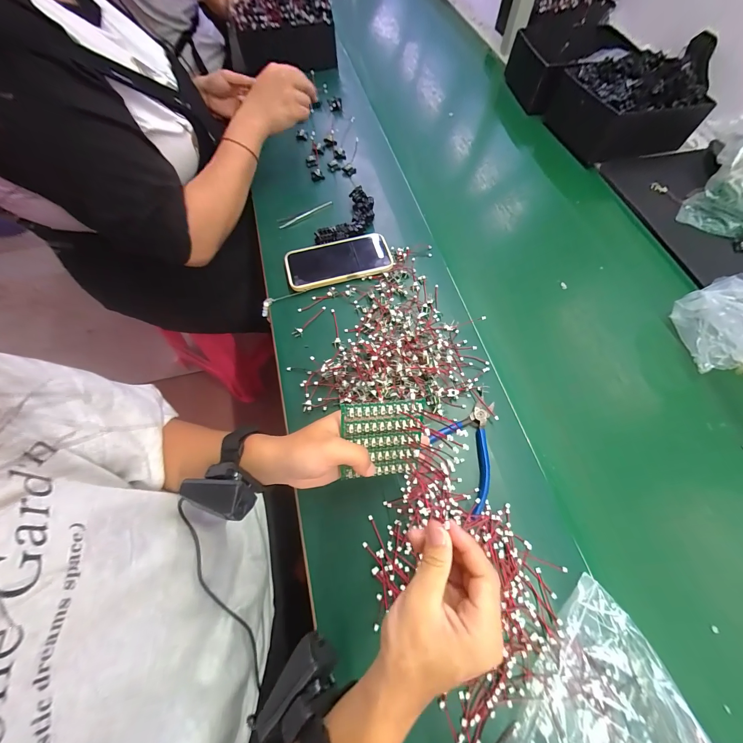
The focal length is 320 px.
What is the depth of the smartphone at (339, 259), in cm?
51.5
